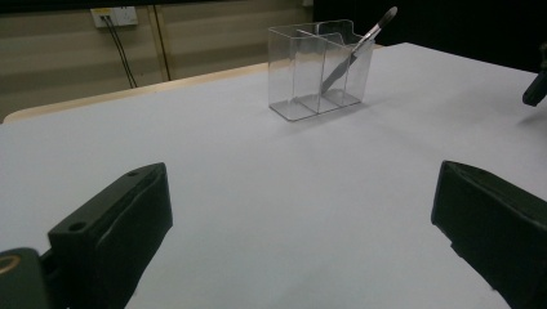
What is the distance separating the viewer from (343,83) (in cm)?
35.3

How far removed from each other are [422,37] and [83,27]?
1.339 m

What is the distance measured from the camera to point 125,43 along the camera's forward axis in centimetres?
126.8

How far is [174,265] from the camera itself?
18.5 cm

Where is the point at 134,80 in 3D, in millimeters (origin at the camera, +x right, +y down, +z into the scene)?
(-684, -367, 1370)

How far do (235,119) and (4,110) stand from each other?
4.296 ft

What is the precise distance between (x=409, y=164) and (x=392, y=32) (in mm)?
1026

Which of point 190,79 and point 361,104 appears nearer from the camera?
point 361,104

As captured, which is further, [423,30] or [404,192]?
[423,30]

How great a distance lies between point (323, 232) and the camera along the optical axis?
0.209m

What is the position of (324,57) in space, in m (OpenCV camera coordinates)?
(0.057, -0.110, 0.315)

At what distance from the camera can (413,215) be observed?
0.735 feet

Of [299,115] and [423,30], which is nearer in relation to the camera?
[299,115]

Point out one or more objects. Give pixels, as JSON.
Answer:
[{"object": "clear holder", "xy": [319, 71]}]

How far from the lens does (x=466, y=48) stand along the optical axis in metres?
0.885

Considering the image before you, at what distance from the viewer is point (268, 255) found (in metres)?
0.193

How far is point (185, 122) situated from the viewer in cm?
34.3

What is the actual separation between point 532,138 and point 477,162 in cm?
10.7
